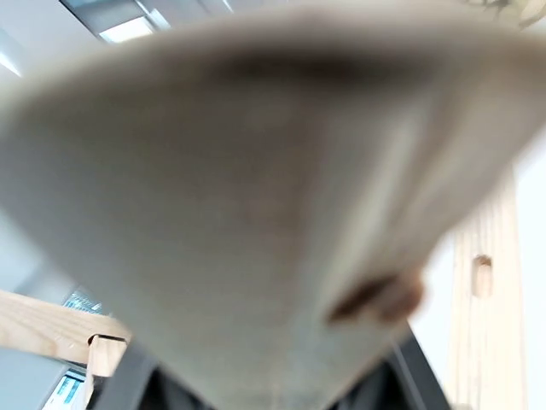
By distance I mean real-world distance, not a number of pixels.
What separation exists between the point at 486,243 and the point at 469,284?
0.04 meters

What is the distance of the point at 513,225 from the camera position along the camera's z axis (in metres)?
0.19

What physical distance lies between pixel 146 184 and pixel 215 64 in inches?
0.95

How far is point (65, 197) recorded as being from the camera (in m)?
0.05

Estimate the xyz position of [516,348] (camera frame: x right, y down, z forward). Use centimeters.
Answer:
(14.4, 7.5, 15.0)

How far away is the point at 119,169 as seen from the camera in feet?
0.15

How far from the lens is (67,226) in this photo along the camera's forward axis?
5.1cm

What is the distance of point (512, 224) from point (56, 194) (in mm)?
261

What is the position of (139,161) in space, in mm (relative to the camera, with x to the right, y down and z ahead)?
(-24, -11, 46)

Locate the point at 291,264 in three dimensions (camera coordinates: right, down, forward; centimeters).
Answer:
(0.4, 0.9, 5.3)

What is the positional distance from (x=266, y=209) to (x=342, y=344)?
0.116 feet

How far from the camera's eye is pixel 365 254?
0.175 ft

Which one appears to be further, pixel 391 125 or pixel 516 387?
pixel 516 387

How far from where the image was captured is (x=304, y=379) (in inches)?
2.37

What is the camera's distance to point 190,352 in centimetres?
5.8

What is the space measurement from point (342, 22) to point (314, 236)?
39mm

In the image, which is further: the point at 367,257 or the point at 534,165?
the point at 534,165

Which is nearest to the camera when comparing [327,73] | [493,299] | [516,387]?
[327,73]

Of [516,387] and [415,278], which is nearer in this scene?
[415,278]

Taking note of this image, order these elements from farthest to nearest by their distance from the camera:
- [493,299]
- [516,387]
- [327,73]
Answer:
1. [493,299]
2. [516,387]
3. [327,73]

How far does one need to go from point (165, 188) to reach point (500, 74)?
68mm

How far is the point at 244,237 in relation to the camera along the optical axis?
5.0 cm

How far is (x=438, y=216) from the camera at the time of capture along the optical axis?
57 mm
